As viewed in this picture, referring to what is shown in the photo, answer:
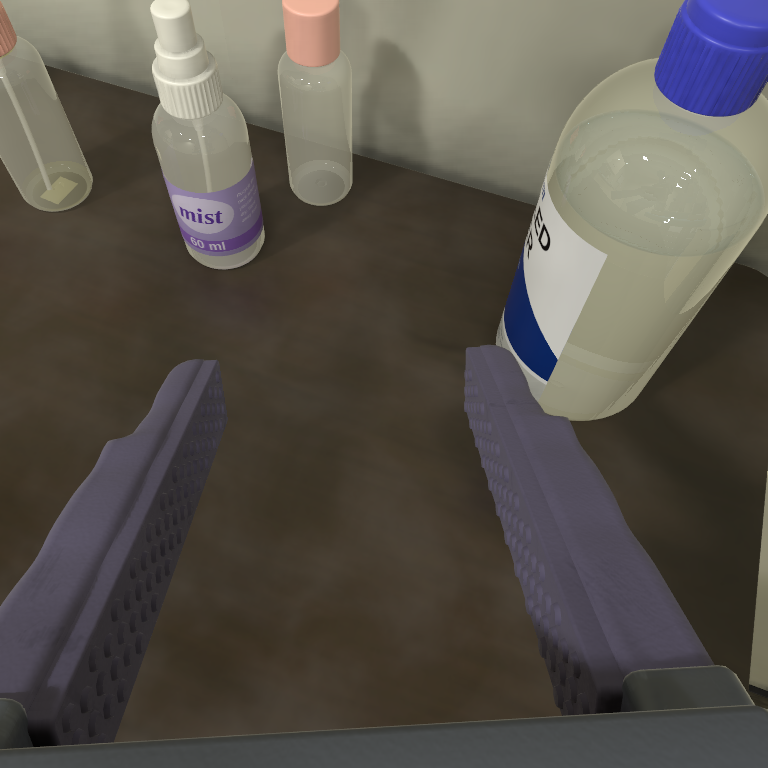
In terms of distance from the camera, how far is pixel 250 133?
1.201ft

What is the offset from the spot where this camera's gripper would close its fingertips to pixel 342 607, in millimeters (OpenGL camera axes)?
(-5, -79, -74)

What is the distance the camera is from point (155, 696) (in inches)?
8.88

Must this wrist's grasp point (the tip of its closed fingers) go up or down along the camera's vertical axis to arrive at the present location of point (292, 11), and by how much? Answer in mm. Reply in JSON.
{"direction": "up", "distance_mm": 142}

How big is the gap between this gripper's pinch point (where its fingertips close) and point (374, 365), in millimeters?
127

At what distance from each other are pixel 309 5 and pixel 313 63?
0.02 meters

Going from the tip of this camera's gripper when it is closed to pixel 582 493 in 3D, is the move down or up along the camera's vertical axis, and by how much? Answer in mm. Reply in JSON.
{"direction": "down", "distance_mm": 17}

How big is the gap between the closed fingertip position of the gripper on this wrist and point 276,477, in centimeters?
11.0

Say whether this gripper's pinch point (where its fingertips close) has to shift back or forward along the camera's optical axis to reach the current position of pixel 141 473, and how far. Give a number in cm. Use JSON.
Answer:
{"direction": "back", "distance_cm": 5.1}

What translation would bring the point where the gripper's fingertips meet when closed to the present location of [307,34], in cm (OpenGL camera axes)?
(-2.0, 13.6, -9.8)

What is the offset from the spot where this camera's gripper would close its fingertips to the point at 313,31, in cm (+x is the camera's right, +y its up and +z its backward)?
(-1.8, 13.7, -9.7)

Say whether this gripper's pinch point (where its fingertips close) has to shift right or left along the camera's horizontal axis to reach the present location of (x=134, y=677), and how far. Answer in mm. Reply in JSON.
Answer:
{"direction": "left", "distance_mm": 26}

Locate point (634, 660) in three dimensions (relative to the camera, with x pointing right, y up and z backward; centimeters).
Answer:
(2.8, -3.1, -7.7)

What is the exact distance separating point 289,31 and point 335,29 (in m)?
0.02

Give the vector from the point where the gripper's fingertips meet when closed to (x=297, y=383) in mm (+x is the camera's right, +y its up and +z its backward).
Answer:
(-27, 0, -120)

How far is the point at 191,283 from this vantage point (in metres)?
0.31

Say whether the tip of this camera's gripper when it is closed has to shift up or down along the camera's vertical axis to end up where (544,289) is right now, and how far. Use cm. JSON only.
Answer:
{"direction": "up", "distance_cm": 3.2}

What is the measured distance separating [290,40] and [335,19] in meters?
0.02

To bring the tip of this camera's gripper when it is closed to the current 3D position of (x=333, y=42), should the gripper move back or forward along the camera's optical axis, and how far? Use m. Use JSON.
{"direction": "forward", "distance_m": 0.105}

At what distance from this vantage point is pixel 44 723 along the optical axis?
0.07 metres
